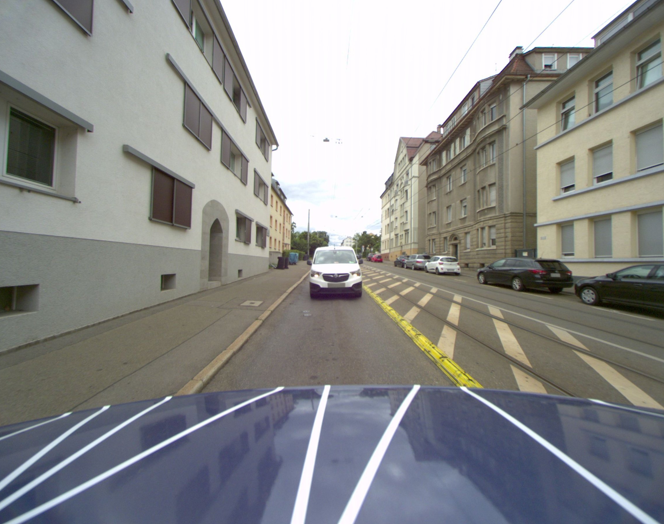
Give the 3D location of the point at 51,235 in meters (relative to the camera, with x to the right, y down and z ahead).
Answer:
(-4.28, -0.40, 3.95)

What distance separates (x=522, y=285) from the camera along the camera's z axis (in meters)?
11.2

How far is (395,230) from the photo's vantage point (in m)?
46.9

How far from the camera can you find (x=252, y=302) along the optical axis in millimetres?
8342

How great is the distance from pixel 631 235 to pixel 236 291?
626 inches

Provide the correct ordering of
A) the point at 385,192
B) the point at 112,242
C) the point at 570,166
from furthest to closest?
the point at 385,192 > the point at 570,166 > the point at 112,242

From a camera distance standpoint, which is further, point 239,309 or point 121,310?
point 239,309

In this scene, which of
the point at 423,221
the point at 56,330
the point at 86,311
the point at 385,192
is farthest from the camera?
the point at 385,192

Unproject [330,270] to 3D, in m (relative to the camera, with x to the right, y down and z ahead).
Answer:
(-0.07, 0.29, 9.20)

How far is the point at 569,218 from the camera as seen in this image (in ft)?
43.9

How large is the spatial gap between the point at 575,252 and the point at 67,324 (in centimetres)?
1851

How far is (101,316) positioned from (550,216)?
63.0ft

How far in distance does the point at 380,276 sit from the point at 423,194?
25038 millimetres

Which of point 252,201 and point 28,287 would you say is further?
point 252,201

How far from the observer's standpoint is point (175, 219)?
6969mm

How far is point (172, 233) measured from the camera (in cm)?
695

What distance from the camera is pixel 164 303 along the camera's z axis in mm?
6721

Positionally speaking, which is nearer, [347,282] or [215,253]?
[347,282]

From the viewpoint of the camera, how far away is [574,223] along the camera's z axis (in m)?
13.2

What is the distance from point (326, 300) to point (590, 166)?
14.0m

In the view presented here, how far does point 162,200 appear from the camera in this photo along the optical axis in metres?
6.44

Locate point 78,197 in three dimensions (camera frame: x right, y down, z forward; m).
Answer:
(-4.25, -1.08, 4.32)

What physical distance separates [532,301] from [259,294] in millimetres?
9720
